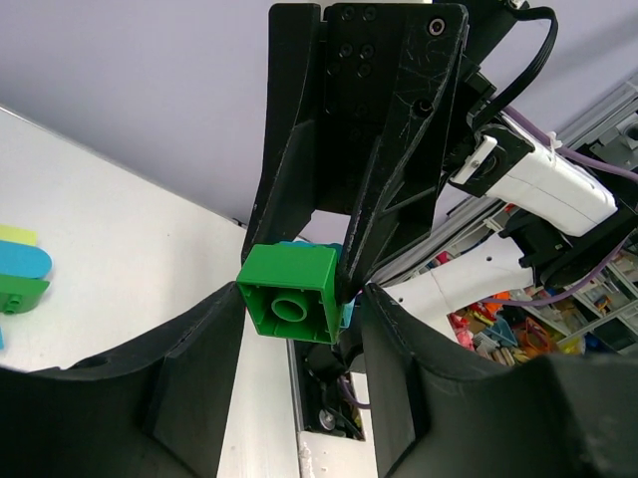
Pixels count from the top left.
viewer distance to point (614,124)	65.6 centimeters
sensor-to-point (376,16) distance	16.5 centimeters
depth of point (328,118)	18.9 centimeters
point (291,418)/point (614,89) farther from lens	Point (614,89)
point (328,118)–point (451,61) distance	6.2 centimeters
point (291,418) / point (614,89) distance	75.0 centimeters
